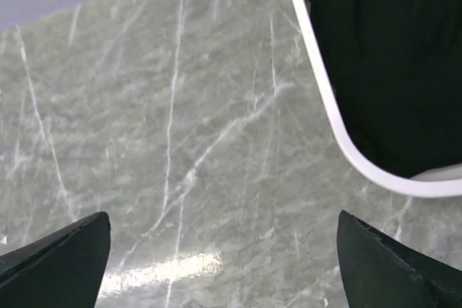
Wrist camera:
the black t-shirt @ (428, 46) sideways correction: right by 190 mm
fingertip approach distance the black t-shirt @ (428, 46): 258 mm
